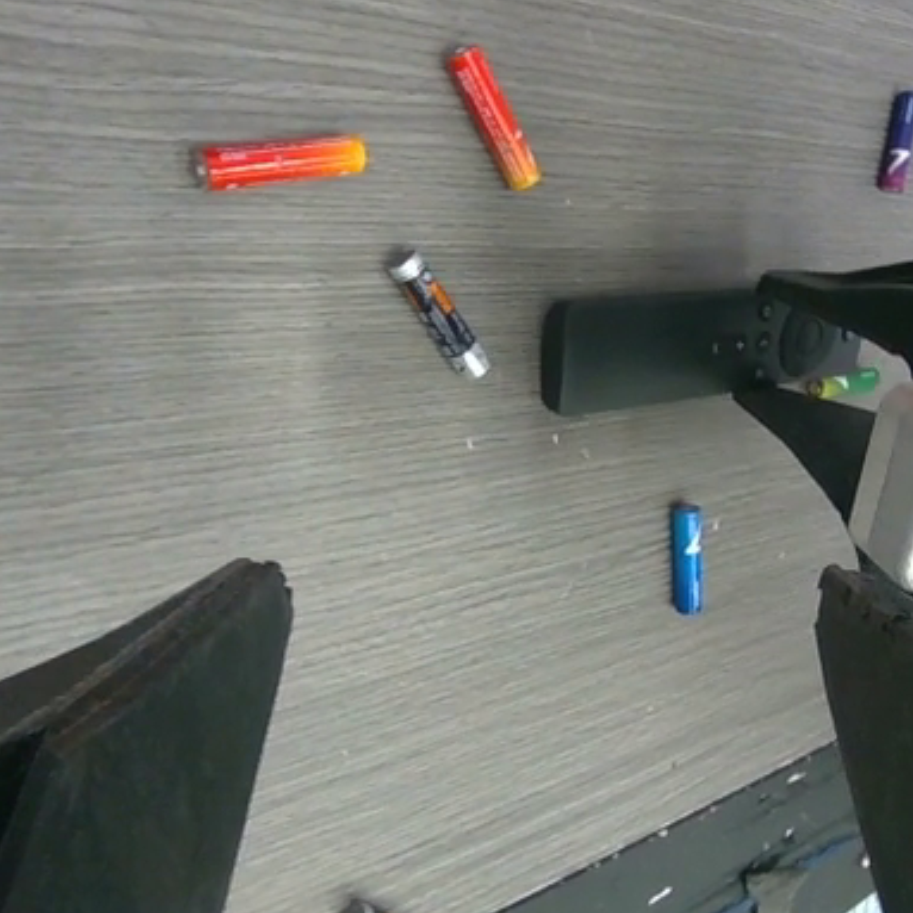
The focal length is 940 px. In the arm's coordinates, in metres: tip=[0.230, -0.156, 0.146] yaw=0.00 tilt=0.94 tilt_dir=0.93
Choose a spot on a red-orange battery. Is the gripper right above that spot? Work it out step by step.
Red-orange battery: at (227, 165)
Going straight down, the gripper lands at: (237, 465)
Offset right in the picture ≈ -0.003 m
Offset up in the picture ≈ 0.075 m
Picture right, in the arm's axes = (cos(yaw), sin(yaw)) = (cos(0.00), sin(0.00)) = (1.000, 0.000)
Picture up, in the arm's axes = (-sin(yaw), cos(yaw)) = (0.000, 1.000)
Move = offset right · picture right + offset up · picture up = -0.003 · (1.000, 0.000) + 0.075 · (0.000, 1.000) = (-0.003, 0.075) m
Goal = tip + move = (0.230, -0.156) + (-0.003, 0.075) = (0.227, -0.081) m
Length of the move = √((-0.003)² + 0.075²) = 0.075 m
Lined up (within 0.02 m)? 0.075 ≥ 0.02, so no
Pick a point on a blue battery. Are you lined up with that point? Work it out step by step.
Blue battery: at (682, 516)
Going straight down, the gripper lands at: (237, 465)
Offset right in the picture ≈ 0.167 m
Offset up in the picture ≈ -0.038 m
Picture right, in the arm's axes = (cos(yaw), sin(yaw)) = (cos(0.00), sin(0.00)) = (1.000, 0.000)
Picture up, in the arm's axes = (-sin(yaw), cos(yaw)) = (0.000, 1.000)
Move = offset right · picture right + offset up · picture up = 0.167 · (1.000, 0.000) + (-0.038) · (0.000, 1.000) = (0.167, -0.038) m
Goal = tip + move = (0.230, -0.156) + (0.167, -0.038) = (0.397, -0.194) m
Length of the move = √(0.167² + (-0.038)²) = 0.171 m
Lined up (within 0.02 m)? 0.171 ≥ 0.02, so no
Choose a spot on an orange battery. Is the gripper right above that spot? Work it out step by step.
Orange battery: at (482, 94)
Going straight down, the gripper lands at: (237, 465)
Offset right in the picture ≈ 0.072 m
Offset up in the picture ≈ 0.102 m
Picture right, in the arm's axes = (cos(yaw), sin(yaw)) = (cos(0.00), sin(0.00)) = (1.000, 0.000)
Picture up, in the arm's axes = (-sin(yaw), cos(yaw)) = (0.000, 1.000)
Move = offset right · picture right + offset up · picture up = 0.072 · (1.000, 0.000) + 0.102 · (0.000, 1.000) = (0.072, 0.102) m
Goal = tip + move = (0.230, -0.156) + (0.072, 0.102) = (0.302, -0.054) m
Length of the move = √(0.072² + 0.102²) = 0.125 m
Lined up (within 0.02 m)? 0.125 ≥ 0.02, so no
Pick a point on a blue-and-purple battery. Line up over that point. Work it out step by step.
Blue-and-purple battery: at (907, 106)
Going straight down, the gripper lands at: (237, 465)
Offset right in the picture ≈ 0.294 m
Offset up in the picture ≈ 0.127 m
Picture right, in the arm's axes = (cos(yaw), sin(yaw)) = (cos(0.00), sin(0.00)) = (1.000, 0.000)
Picture up, in the arm's axes = (-sin(yaw), cos(yaw)) = (0.000, 1.000)
Move = offset right · picture right + offset up · picture up = 0.294 · (1.000, 0.000) + 0.127 · (0.000, 1.000) = (0.294, 0.127) m
Goal = tip + move = (0.230, -0.156) + (0.294, 0.127) = (0.524, -0.029) m
Length of the move = √(0.294² + 0.127²) = 0.320 m
Lined up already (within 0.02 m)? 0.320 ≥ 0.02, so no
